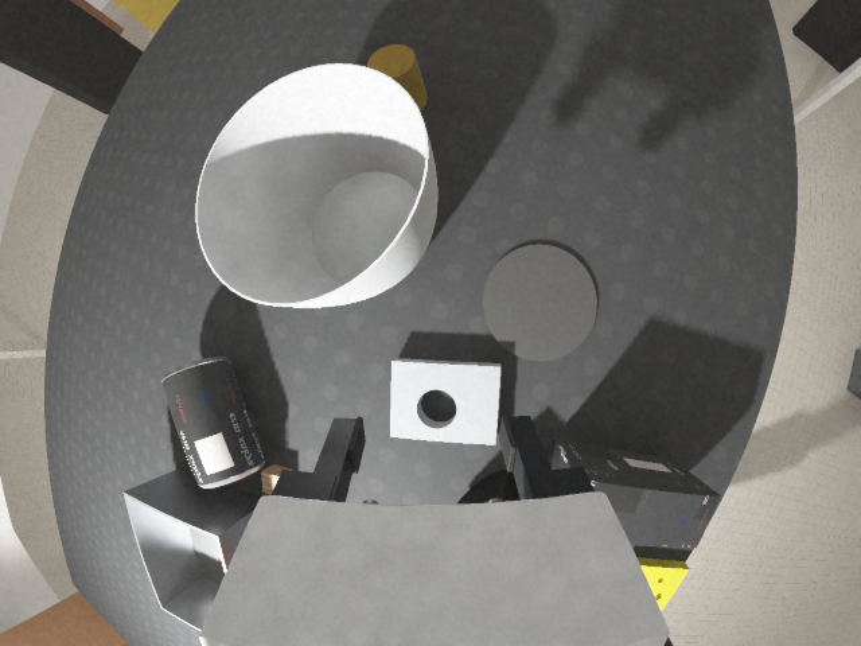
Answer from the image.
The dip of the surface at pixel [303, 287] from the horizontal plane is 78 deg.
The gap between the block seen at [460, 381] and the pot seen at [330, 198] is 5 centimetres.
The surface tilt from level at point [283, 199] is 78 deg.
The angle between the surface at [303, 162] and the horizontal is 78 deg.
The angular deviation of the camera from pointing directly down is 9 deg.
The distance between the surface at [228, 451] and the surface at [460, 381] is 21 centimetres.
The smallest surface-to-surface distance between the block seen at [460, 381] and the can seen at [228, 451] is 13 centimetres.
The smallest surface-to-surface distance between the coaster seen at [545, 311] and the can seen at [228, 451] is 23 centimetres.
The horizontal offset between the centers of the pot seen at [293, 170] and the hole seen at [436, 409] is 16 centimetres.
